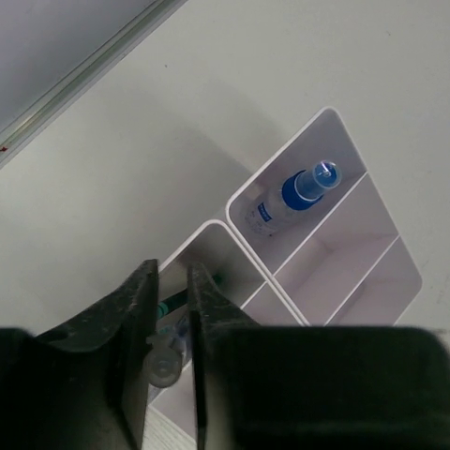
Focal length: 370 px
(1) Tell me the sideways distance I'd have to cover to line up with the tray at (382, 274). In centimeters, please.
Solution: 16.7 cm right.
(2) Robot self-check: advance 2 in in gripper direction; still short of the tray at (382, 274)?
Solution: Yes.
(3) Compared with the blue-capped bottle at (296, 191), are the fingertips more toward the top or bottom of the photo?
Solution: Bottom.
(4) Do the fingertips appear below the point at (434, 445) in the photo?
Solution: No.
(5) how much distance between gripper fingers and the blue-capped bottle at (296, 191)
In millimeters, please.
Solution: 114 mm.
